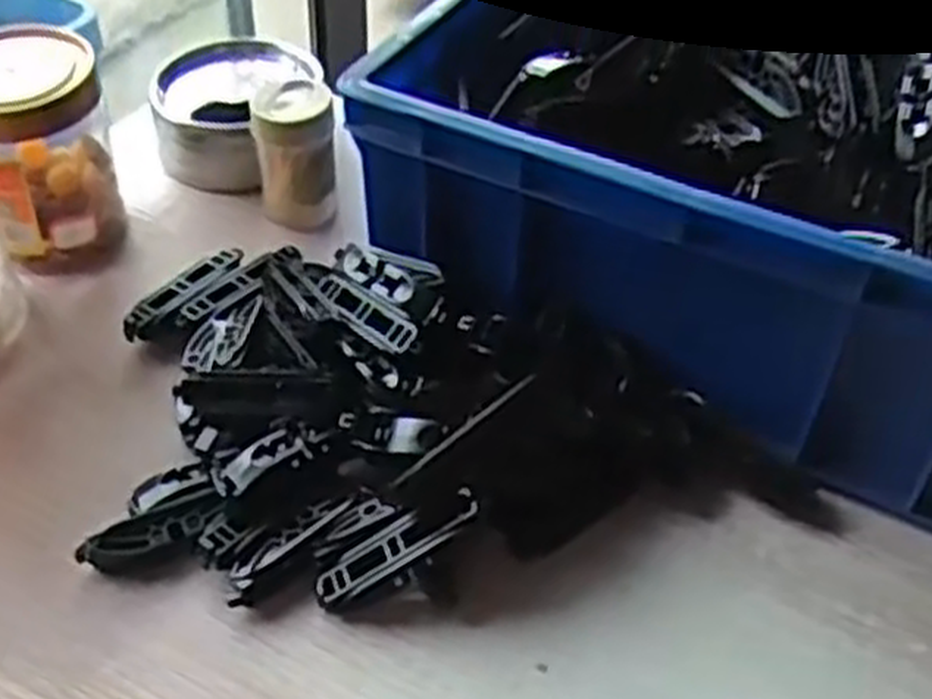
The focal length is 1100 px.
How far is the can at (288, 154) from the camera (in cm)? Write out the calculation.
Edges: (291, 79), (295, 230)
Physical span ≈ 8.6 cm
Apparent span = √((295 - 291)² + (230 - 79)²) = 151 px
Depth = focal length × physical span / apparent span = 1100 × 8.6 / 151 = 62.6 cm
